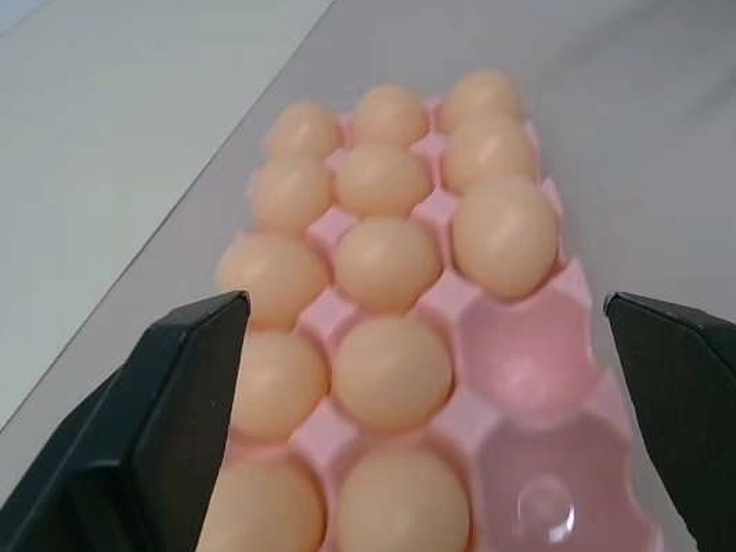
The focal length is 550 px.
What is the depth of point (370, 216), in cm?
22.0
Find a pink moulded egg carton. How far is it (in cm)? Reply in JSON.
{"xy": [540, 466], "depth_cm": 16.2}
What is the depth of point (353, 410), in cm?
16.1
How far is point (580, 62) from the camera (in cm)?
31.3
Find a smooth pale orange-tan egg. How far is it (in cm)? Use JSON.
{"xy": [401, 505], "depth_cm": 13.7}
